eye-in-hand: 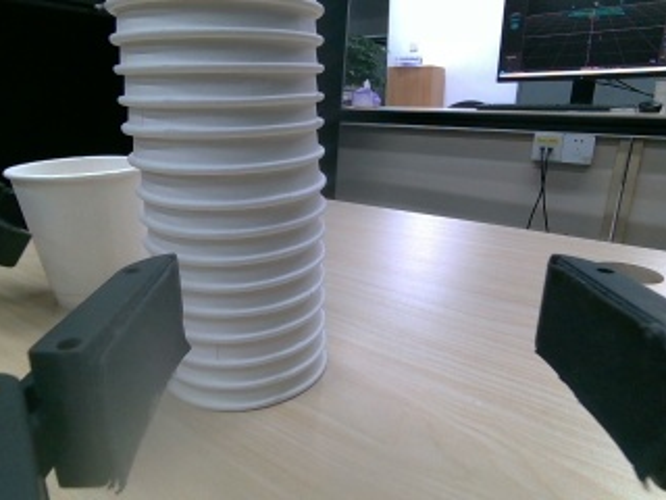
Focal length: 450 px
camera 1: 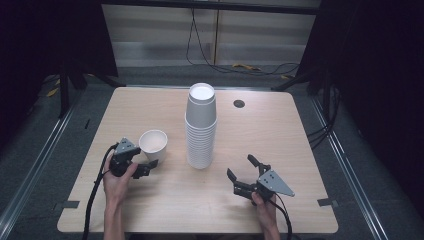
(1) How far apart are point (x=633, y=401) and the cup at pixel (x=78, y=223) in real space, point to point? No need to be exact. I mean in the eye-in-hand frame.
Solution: About 271 mm
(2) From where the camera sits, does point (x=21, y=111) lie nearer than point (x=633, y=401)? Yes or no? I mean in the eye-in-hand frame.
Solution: No
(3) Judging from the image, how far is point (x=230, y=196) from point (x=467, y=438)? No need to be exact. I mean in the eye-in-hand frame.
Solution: About 139 mm
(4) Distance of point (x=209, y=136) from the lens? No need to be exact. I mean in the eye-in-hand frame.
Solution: About 164 mm
